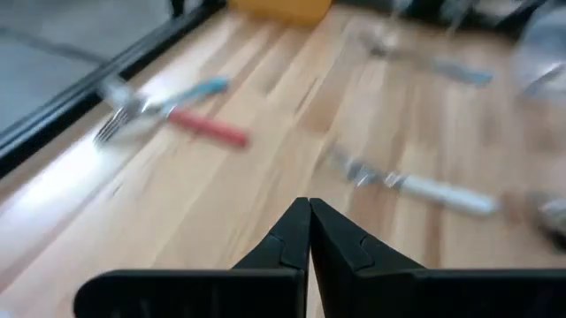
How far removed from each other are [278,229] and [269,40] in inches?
17.91

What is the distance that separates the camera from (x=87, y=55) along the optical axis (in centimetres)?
200.9

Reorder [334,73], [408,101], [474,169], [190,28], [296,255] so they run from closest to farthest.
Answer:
[296,255], [474,169], [408,101], [334,73], [190,28]

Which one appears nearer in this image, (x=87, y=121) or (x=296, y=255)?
(x=296, y=255)

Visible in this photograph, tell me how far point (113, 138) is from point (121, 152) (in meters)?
0.025

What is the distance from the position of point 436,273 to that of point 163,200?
0.886 ft

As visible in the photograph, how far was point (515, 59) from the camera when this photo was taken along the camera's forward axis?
0.470 metres

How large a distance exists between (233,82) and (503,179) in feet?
1.129

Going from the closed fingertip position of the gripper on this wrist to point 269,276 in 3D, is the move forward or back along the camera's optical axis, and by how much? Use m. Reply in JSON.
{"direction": "back", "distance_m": 0.075}

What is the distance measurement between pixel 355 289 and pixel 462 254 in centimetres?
24.2

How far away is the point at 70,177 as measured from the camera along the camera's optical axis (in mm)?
280

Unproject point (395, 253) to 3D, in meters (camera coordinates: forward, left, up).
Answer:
(0.065, -0.025, -0.021)

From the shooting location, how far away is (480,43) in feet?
1.649

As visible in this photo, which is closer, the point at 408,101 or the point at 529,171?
the point at 529,171

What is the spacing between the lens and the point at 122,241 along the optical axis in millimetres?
241

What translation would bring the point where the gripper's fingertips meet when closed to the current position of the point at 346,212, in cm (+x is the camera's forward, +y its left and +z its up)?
(16.1, -4.8, -2.9)

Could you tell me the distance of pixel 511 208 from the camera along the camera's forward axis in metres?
0.281

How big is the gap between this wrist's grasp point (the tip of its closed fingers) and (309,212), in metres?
0.020

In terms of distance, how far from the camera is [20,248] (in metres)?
0.233

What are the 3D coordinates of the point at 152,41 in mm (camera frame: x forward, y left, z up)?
(427, 198, 181)

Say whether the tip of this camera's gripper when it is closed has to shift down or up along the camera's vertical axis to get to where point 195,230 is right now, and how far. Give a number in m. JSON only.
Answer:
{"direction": "down", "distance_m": 0.041}

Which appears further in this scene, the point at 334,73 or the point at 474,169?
the point at 334,73

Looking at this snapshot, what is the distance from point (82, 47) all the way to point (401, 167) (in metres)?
2.530

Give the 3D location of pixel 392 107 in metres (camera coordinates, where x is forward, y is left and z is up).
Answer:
(0.375, -0.141, 0.071)

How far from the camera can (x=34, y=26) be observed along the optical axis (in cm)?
223.1

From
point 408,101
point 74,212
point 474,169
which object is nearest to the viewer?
point 74,212

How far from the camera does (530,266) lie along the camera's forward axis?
9.55 inches
